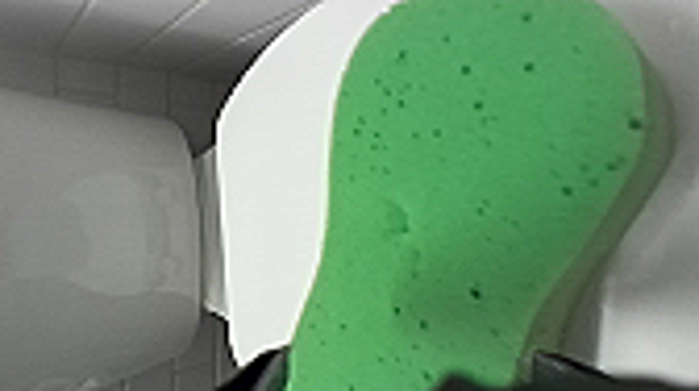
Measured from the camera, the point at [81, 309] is 15 inches away.
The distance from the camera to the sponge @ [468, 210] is 5 inches.
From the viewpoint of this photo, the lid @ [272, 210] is 12 inches away.
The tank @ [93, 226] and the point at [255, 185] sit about 8 inches from each other.
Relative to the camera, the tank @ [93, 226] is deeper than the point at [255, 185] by 2 inches.
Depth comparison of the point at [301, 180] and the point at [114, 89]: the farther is the point at [114, 89].
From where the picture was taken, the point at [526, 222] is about 4 inches away.
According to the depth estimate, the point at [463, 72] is 5 inches from the camera.
